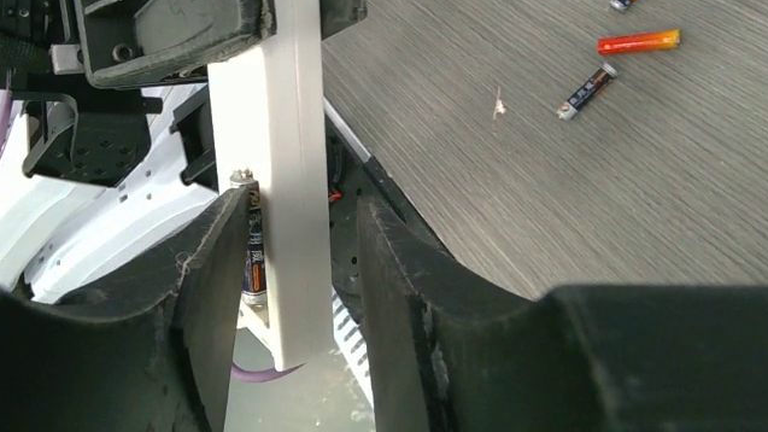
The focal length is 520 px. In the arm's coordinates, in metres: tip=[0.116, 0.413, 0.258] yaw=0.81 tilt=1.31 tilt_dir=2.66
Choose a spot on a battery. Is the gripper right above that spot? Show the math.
Battery: at (253, 258)
Going straight down, the gripper lands at: (591, 261)
Error right in the picture ≈ -0.007 m
Error up in the picture ≈ -0.015 m
Picture right, in the arm's axes = (cos(yaw), sin(yaw)) = (cos(0.81), sin(0.81)) = (0.689, 0.724)
Picture up, in the arm's axes = (-sin(yaw), cos(yaw)) = (-0.724, 0.689)
Move = error right × picture right + error up × picture up = -0.007 × (0.689, 0.724) + (-0.015) × (-0.724, 0.689) = (0.006, -0.015) m
Target = tip + move = (0.116, 0.413) + (0.006, -0.015) = (0.122, 0.398) m
Distance to move = √(0.006² + (-0.015)²) = 0.016 m
Lined up (within 0.02 m)? 0.016 < 0.02, so yes
